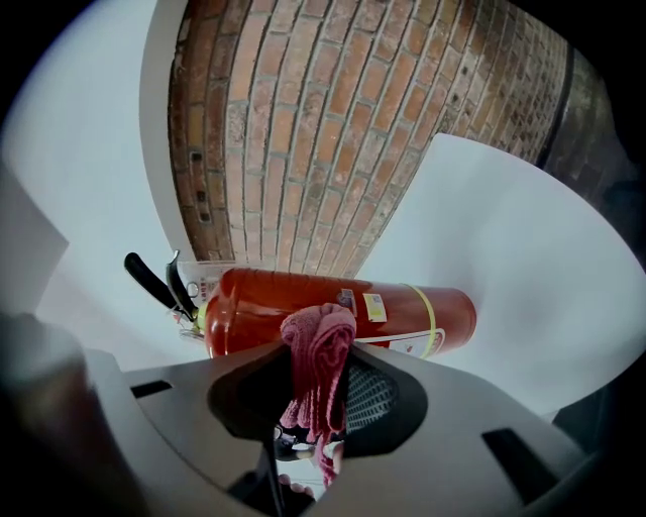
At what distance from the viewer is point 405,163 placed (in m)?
0.358

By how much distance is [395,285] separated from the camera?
0.660 feet

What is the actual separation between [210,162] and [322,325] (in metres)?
0.498

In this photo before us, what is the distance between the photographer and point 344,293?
0.520 ft

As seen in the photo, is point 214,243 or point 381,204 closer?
point 381,204

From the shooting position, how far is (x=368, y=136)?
0.312 metres

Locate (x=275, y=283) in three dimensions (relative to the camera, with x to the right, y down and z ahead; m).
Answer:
(-0.041, 0.015, 0.140)

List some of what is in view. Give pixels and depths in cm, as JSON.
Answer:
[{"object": "extinguisher", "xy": [404, 313], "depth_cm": 16.1}, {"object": "cloth", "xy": [317, 363], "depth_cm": 7.9}]

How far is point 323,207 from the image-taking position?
1.505 ft

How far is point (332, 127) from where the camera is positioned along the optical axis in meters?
0.296

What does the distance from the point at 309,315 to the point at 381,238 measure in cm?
52.9

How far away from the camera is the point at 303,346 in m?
0.082

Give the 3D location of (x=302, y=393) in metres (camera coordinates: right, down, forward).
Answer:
(-0.010, 0.077, 0.077)

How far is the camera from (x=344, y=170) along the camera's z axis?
37.7cm

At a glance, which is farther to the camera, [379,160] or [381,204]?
[381,204]

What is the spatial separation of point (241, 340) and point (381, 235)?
549 millimetres

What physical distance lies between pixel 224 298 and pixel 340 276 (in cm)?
60.4

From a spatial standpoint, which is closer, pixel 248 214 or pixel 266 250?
pixel 248 214
